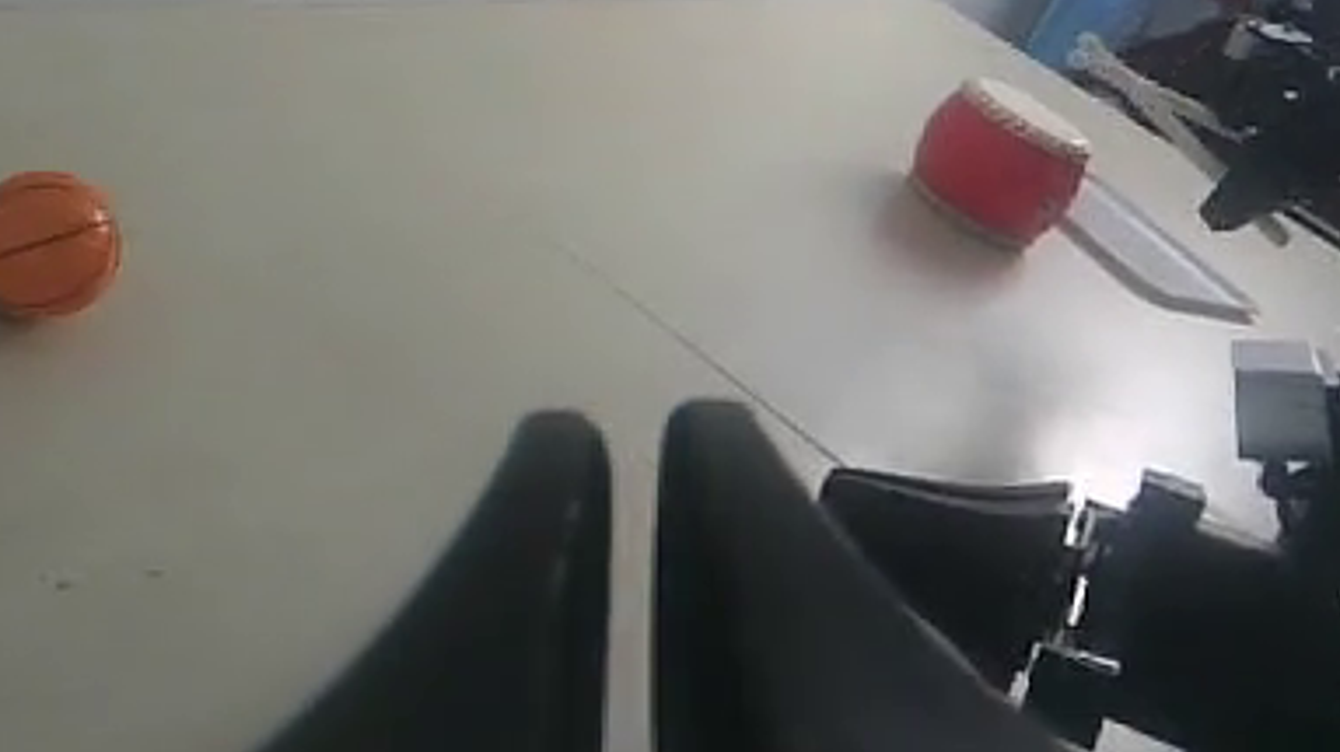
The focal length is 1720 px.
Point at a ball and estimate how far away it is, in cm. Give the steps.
Position in the image: (36, 229)
Opposite edges: (41, 173), (41, 316)
Apparent size = 316 − 173 = 143 px
Real size ≈ 5.8 cm
Depth = focal length × real size / apparent size = 1720 × 5.8 / 143 = 69.8 cm
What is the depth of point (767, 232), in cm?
116.3
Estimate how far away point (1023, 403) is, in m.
1.103
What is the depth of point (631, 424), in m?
0.845
